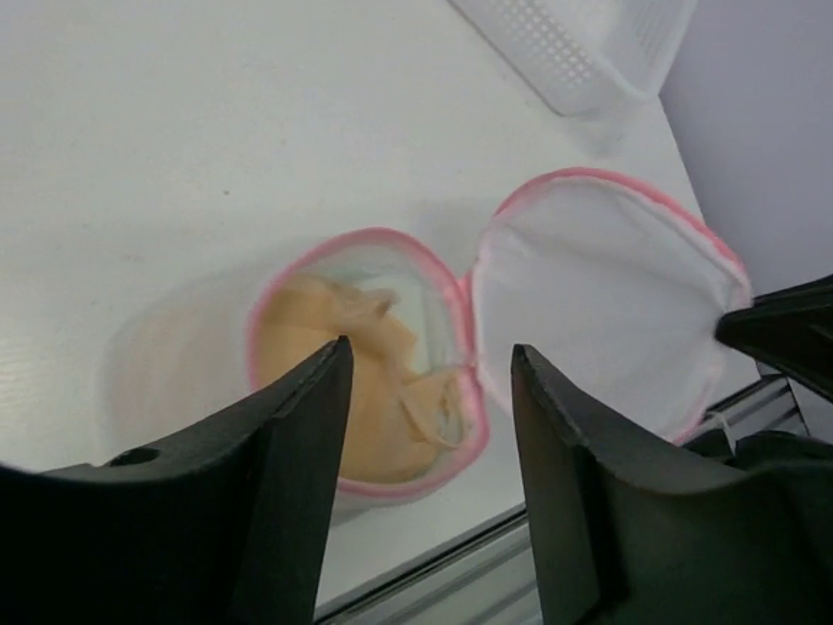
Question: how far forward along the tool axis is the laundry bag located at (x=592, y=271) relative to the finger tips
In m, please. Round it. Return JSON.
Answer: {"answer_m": 0.10}

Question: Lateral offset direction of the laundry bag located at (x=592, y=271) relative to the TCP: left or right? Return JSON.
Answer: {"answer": "right"}

